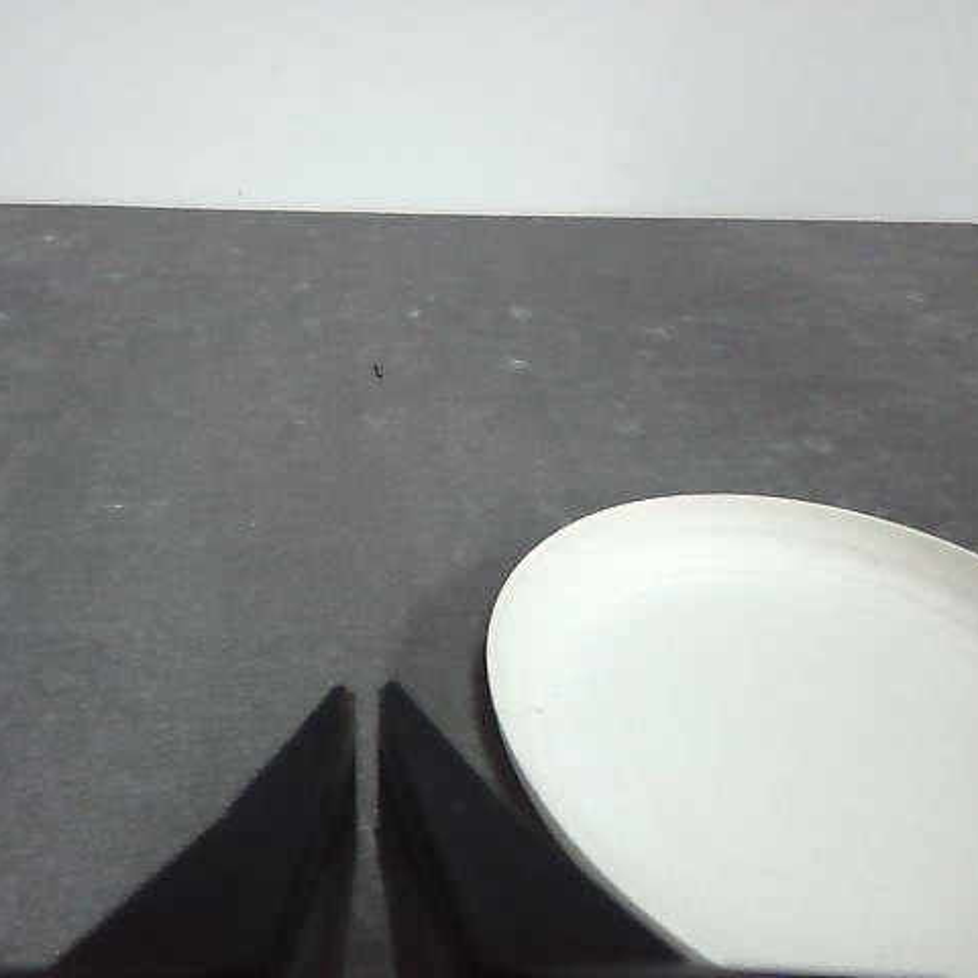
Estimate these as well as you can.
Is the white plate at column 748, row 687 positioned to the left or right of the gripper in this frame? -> right
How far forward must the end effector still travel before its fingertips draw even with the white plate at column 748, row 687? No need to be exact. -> 0.15 meters
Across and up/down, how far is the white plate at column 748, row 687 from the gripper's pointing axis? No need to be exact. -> right by 0.12 meters, then down by 0.09 meters
